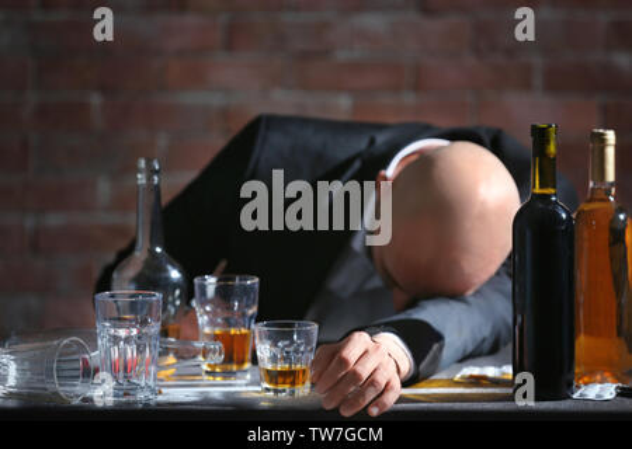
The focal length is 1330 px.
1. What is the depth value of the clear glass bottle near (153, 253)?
Approximately 67.1 inches
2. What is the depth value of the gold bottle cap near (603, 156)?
Approximately 57.4 inches
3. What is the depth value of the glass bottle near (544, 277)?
Approximately 56.6 inches
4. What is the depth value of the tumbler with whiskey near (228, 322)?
Approximately 64.6 inches
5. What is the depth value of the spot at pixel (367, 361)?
Approximately 57.7 inches
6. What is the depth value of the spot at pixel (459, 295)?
Approximately 68.9 inches
